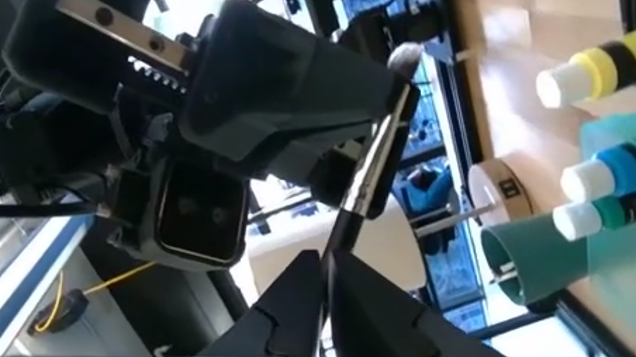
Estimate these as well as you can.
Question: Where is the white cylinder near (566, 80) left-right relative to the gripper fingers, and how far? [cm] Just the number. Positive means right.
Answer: 17.8

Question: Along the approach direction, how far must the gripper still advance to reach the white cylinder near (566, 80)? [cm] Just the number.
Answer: 20.8

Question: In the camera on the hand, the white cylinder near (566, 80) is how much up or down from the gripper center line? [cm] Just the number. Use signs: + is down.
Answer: -2.2

